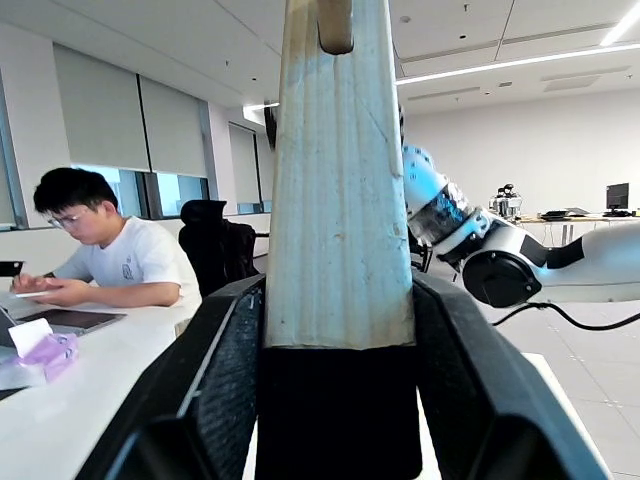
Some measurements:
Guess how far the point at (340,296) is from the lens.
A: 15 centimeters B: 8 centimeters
B
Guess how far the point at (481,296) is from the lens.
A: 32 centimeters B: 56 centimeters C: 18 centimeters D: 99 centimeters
A
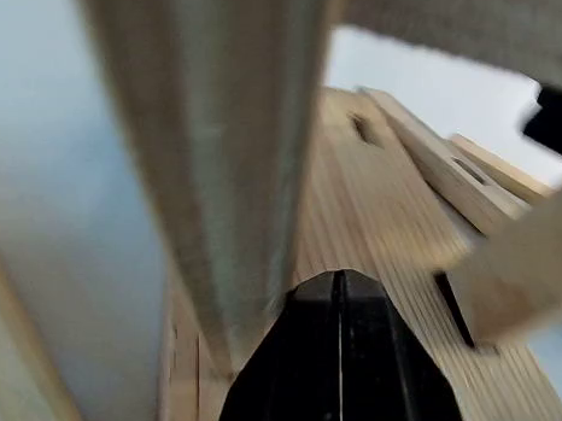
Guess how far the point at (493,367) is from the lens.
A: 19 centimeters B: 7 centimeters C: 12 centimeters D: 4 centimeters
C
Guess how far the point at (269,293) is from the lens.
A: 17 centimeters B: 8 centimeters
B
